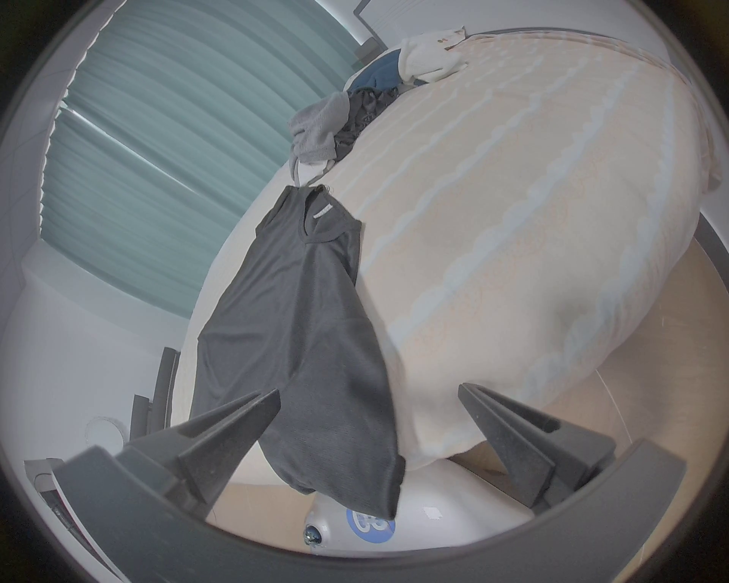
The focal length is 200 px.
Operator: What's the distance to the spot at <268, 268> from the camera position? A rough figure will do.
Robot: Approximately 13 inches.
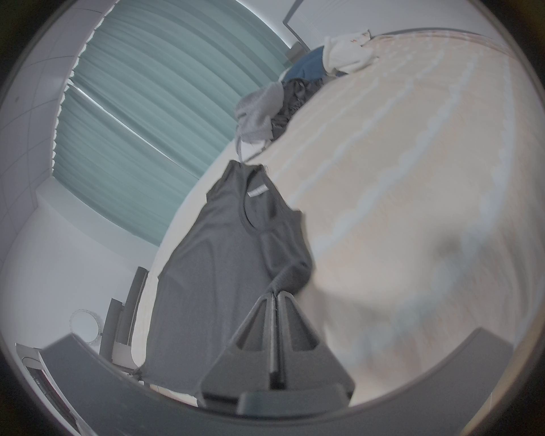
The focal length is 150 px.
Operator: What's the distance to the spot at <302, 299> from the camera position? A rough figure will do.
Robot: Approximately 4 inches.
